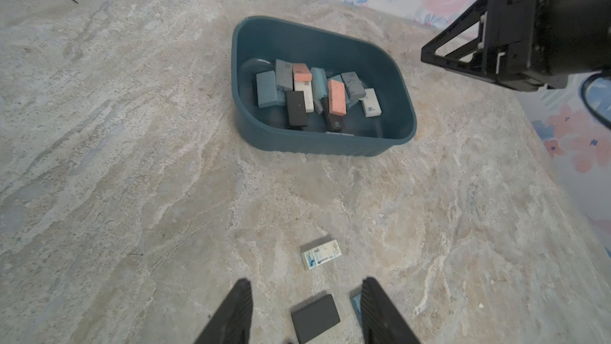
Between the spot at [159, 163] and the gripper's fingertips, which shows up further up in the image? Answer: The spot at [159, 163] is further up in the image.
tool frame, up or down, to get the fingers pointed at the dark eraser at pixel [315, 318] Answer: It's down.
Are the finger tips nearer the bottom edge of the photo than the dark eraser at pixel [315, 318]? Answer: No.
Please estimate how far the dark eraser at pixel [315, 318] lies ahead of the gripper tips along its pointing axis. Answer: Looks like 8.9 centimeters.
